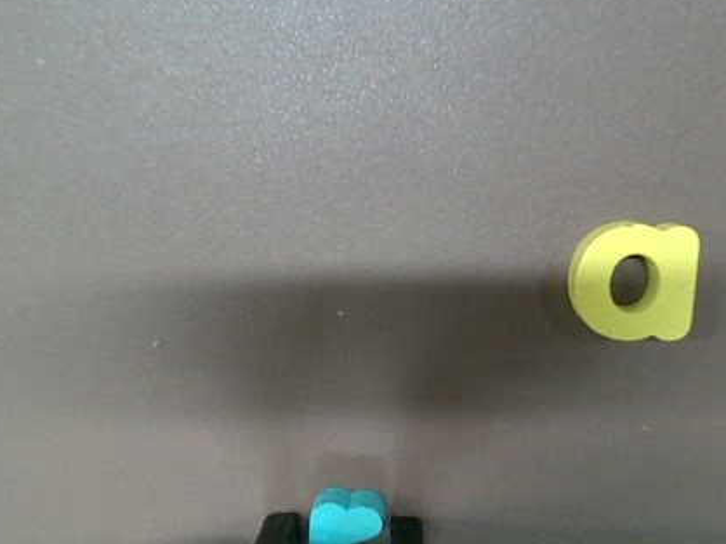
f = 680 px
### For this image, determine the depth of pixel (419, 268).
Roughly 14.5 cm.

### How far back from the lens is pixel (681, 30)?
Roughly 13.6 cm.

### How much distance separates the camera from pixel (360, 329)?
Roughly 14.8 cm.

